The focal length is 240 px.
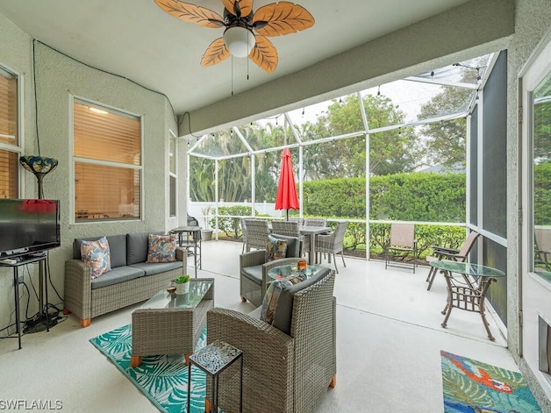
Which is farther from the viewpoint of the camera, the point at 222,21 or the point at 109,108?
the point at 109,108

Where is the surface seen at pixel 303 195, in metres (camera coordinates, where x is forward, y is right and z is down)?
(6.89, 0.80, -0.30)

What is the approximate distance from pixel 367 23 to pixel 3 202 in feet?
13.6

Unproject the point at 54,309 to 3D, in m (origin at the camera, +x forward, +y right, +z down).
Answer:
(3.08, -2.85, 1.34)

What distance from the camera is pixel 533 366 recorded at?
70.6 inches

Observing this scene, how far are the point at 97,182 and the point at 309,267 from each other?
3437 mm

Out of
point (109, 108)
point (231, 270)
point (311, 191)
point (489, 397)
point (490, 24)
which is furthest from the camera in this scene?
point (311, 191)

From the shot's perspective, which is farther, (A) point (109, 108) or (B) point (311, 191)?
(B) point (311, 191)

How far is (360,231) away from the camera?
20.3ft

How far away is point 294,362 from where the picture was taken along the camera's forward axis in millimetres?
1347

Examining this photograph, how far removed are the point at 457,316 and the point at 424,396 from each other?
5.53 feet

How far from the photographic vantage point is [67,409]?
1.65 m

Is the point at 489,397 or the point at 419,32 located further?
the point at 419,32

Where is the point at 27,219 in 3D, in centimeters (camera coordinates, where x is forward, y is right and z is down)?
(249, -260, 14)

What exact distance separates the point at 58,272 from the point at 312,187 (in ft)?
18.1

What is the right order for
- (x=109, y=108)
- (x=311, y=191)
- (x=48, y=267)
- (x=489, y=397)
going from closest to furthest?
(x=489, y=397), (x=48, y=267), (x=109, y=108), (x=311, y=191)

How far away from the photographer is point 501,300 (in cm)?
285

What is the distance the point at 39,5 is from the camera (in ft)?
7.75

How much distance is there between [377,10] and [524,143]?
186cm

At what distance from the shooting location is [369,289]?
3.84 m

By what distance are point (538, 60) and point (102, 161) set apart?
16.4ft

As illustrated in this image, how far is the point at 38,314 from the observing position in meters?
2.89

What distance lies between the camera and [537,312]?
1758 millimetres
